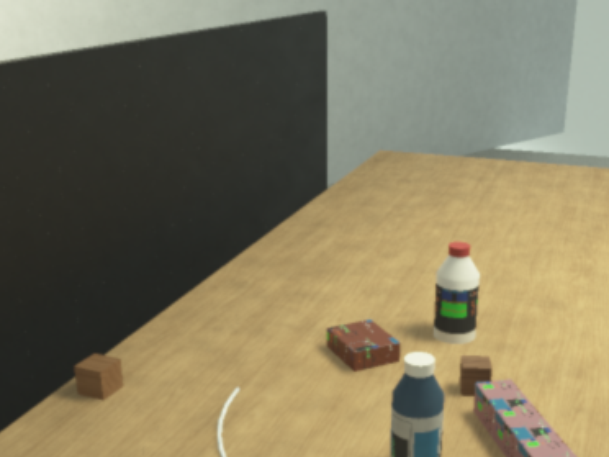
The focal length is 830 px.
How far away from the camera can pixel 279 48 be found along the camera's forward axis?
200.5 cm

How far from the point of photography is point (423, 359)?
0.813 m

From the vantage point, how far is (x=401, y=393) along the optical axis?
812 millimetres

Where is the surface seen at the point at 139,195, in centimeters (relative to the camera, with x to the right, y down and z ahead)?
(-28.4, -5.5, 148.7)

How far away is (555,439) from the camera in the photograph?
83.1cm

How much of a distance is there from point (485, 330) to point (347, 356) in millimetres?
231

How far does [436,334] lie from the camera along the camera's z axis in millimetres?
1159

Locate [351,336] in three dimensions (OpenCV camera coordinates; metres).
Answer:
(0.062, 0.144, 1.104)

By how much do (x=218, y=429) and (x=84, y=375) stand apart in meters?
0.191

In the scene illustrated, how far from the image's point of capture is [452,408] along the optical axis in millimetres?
974

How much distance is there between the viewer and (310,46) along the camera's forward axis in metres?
2.196

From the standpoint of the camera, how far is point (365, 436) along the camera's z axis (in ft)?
3.019
